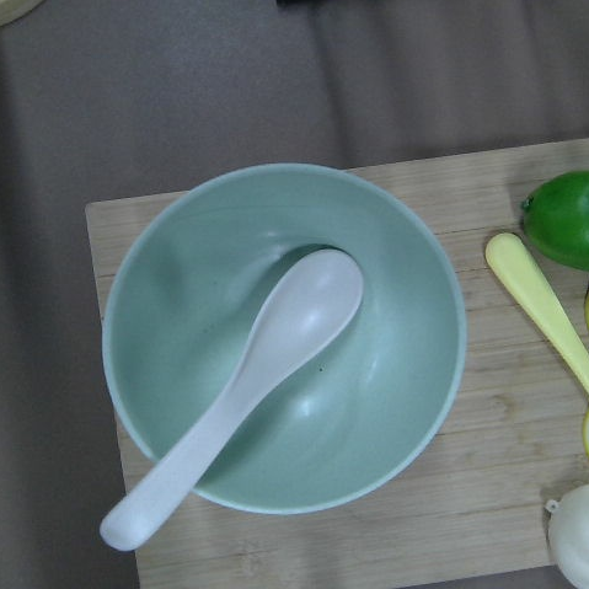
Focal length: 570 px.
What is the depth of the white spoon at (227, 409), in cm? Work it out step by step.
Physical size ~ 14.7 cm
Edge pixels: (117, 547), (349, 257)
Size in pixels = sqrt((349 - 117)**2 + (547 - 257)**2) = 371 px
Distance from the camera = focal length * physical size / size in pixels = 570 * 14.7 / 371 = 22.6 cm
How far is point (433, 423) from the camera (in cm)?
22.3
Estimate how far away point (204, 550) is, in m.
0.320
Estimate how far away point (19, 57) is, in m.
0.322
